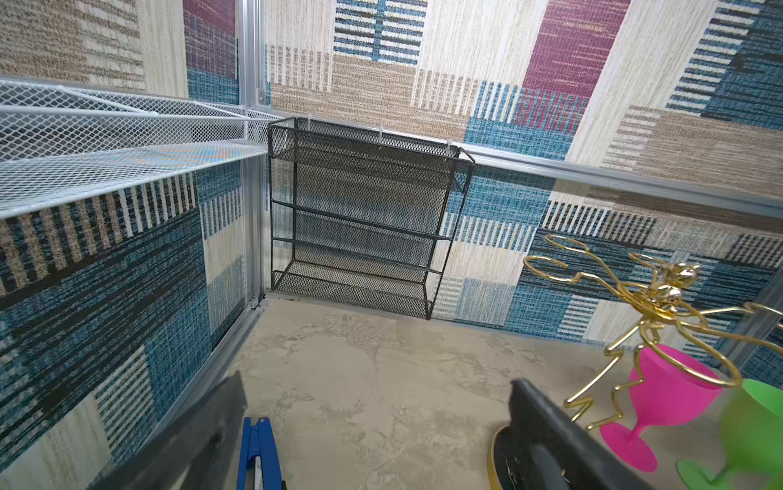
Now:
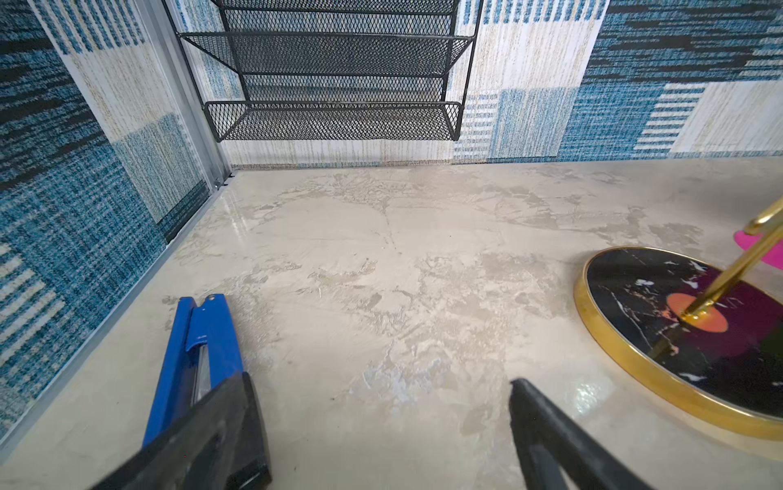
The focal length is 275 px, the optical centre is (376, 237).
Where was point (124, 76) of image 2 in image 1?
[225, 241]
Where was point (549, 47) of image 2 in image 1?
[496, 260]
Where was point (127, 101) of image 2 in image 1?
[221, 256]
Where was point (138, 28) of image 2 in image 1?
[240, 209]
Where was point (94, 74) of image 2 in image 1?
[212, 245]
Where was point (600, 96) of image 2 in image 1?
[530, 294]
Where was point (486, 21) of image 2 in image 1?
[456, 239]
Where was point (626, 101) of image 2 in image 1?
[548, 299]
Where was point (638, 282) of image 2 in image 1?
hidden
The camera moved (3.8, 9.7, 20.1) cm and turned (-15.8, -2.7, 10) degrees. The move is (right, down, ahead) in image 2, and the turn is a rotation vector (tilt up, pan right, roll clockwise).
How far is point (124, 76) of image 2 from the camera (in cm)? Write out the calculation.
Match in image 1: (225, 241)
Lens distortion: small, but non-square pixels can throw off triangulation
Depth ≈ 34.8 cm
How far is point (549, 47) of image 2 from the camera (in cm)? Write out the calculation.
Match in image 1: (496, 260)
Lens distortion: small, but non-square pixels can throw off triangulation
Depth ≈ 42.5 cm
